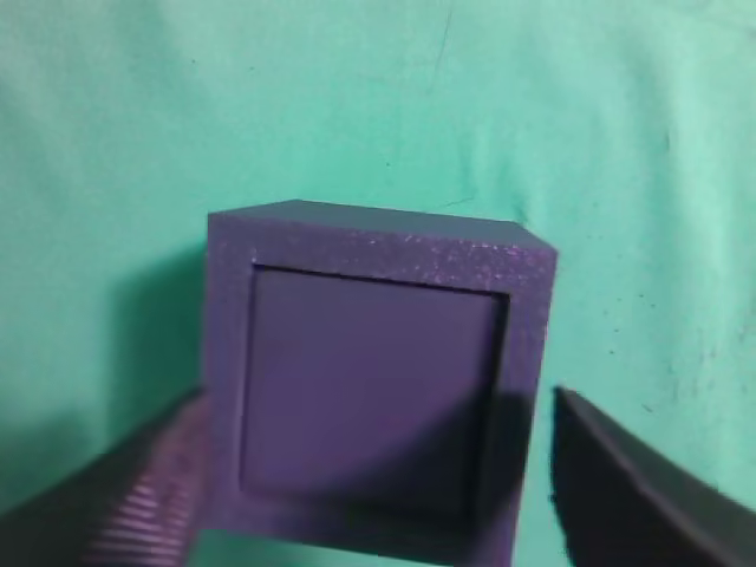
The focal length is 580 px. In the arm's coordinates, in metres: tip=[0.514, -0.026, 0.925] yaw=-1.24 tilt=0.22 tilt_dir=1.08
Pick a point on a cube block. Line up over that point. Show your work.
Cube block: pixel (367, 383)
Spot straight below the gripper: (386, 342)
Offset right in the picture ≈ -0.004 m
Offset up in the picture ≈ -0.011 m
Picture right, in the arm's axes = (cos(yaw), sin(yaw)) = (cos(-1.24), sin(-1.24)) = (0.325, -0.946)
Picture up, in the arm's axes = (-sin(yaw), cos(yaw)) = (0.946, 0.325)
Move = offset right × picture right + offset up × picture up = -0.004 × (0.325, -0.946) + (-0.011) × (0.946, 0.325) = (-0.012, 0.000) m
New position = tip + move = (0.514, -0.026) + (-0.012, 0.000) = (0.502, -0.026) m
Distance to move = √((-0.012)² + 0.000²) = 0.012 m
Lined up already (within 0.02 m)? 0.012 < 0.02, so yes
